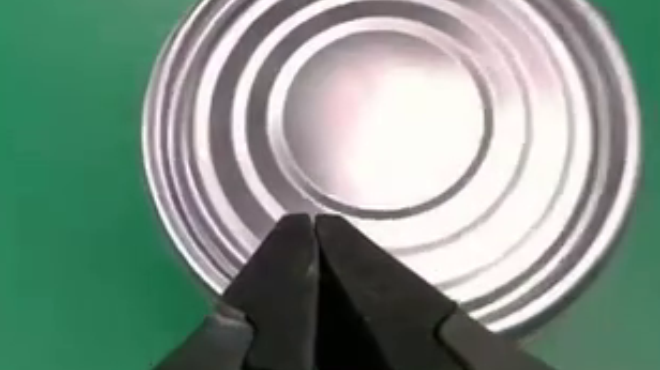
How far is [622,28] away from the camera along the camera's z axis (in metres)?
0.161

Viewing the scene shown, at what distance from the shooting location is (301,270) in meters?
0.086

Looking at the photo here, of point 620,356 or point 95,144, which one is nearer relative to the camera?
point 620,356

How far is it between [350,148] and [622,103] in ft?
0.144

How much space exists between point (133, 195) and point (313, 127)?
0.175 ft

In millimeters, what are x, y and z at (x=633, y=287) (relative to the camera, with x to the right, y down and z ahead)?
(56, 19, 138)

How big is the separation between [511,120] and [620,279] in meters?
0.044

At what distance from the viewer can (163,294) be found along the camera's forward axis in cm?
13.8

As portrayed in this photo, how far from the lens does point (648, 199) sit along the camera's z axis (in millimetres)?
145

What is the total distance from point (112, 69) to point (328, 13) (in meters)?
0.067

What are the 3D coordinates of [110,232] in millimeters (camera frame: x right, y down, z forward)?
(-47, 10, 146)

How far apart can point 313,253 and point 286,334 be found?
0.024 metres

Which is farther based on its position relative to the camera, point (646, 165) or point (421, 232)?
point (646, 165)

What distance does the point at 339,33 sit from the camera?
120mm

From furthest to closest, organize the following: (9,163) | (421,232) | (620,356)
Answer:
(9,163) → (620,356) → (421,232)

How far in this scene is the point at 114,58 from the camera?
0.163 m

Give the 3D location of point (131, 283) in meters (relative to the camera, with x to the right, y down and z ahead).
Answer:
(-0.040, 0.020, 0.141)

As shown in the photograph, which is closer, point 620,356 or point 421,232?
point 421,232

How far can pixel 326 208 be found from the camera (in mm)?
112

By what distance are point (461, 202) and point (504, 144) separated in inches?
0.47

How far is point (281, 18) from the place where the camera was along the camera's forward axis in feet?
0.392

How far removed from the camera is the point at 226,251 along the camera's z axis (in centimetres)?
11.1

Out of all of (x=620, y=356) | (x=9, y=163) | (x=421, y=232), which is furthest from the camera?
(x=9, y=163)
